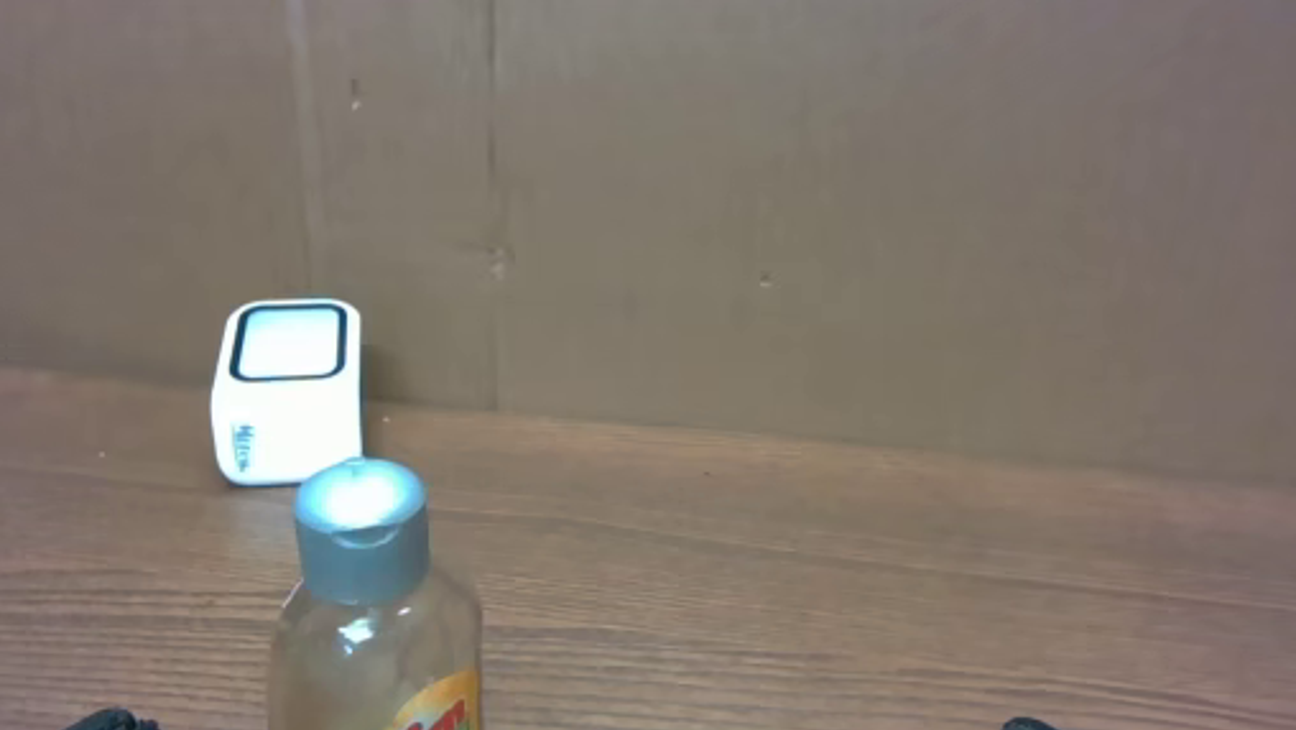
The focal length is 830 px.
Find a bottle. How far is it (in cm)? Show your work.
Location: (373, 670)
Edge pixels: (269, 695), (478, 684)
Size in the image = sqrt((478 - 269)^2 + (695 - 684)^2) = 209 px
Physical size ≈ 5.3 cm
Depth = focal length * physical size / size in the image = 830 * 5.3 / 209 = 21.0 cm
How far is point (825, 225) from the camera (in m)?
0.56
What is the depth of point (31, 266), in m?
0.68
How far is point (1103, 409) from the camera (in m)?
0.58
